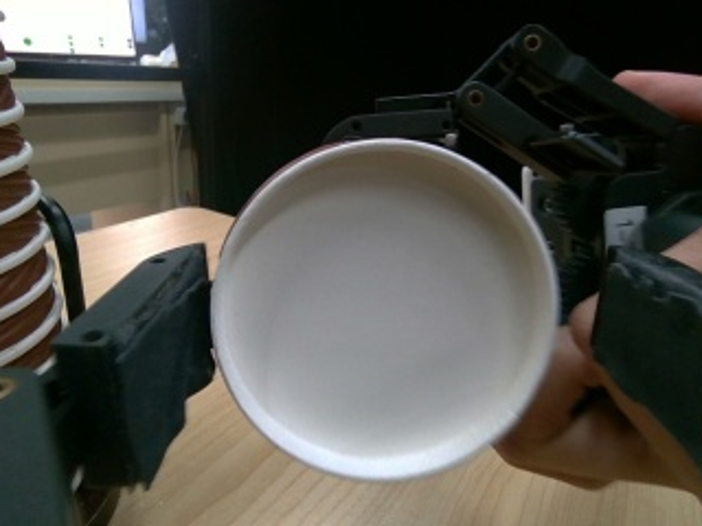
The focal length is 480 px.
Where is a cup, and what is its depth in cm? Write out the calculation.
Pixel: (382, 307)
Edges: (211, 309), (556, 309)
Apparent size = 556 - 211 = 345 px
True size ≈ 6.3 cm
Depth = focal length * true size / apparent size = 480 * 6.3 / 345 = 8.8 cm
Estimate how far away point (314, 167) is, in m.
0.088
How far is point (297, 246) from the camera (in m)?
0.092
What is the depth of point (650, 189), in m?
0.141
